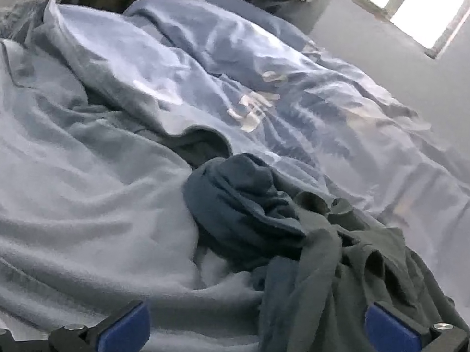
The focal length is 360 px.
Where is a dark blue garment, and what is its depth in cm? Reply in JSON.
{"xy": [247, 220], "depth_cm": 30.3}
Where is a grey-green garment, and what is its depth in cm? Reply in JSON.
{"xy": [354, 265], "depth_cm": 28.8}
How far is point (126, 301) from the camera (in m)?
0.21
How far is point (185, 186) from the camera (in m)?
0.35
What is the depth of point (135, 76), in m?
0.61
